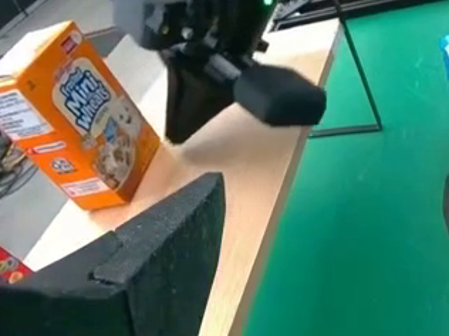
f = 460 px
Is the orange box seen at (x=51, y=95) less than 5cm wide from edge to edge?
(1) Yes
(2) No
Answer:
(2)
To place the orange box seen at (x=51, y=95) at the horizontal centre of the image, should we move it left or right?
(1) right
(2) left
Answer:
(1)
